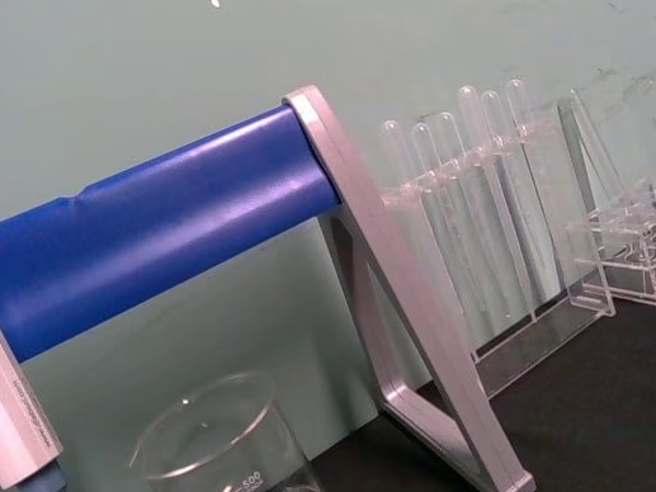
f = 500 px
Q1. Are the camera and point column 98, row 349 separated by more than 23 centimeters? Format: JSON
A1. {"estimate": true}

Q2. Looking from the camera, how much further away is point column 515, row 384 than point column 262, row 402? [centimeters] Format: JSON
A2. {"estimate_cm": 8.0}

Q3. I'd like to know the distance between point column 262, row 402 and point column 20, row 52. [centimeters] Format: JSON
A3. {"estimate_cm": 30.0}

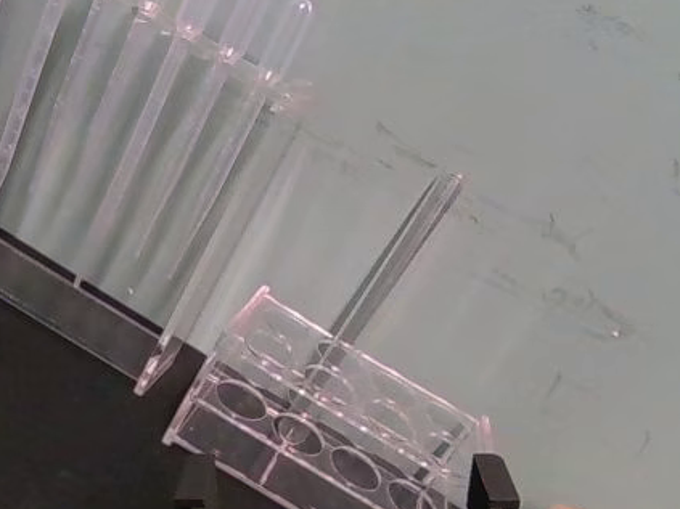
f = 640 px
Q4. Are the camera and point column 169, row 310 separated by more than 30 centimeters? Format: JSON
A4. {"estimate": true}

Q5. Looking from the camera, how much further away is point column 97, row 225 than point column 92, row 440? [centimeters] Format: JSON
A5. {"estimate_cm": 10.6}

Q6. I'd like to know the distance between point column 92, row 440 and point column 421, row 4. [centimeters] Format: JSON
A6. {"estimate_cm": 27.6}

